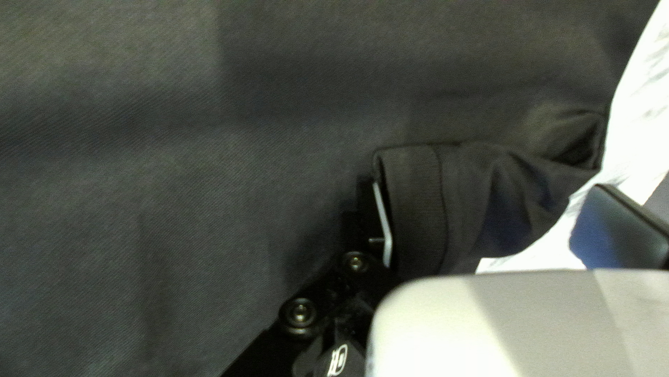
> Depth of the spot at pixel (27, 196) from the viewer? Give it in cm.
Around 9.8 cm.
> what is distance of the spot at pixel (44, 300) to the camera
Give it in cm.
Around 11.6 cm.
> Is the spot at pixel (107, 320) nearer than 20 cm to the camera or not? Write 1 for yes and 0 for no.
1
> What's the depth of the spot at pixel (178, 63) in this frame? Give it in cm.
The camera is 9.5 cm from the spot at pixel (178, 63).
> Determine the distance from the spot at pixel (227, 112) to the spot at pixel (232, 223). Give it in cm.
It's about 4.4 cm.
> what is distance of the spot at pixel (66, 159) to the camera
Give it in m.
Estimated at 0.097 m.
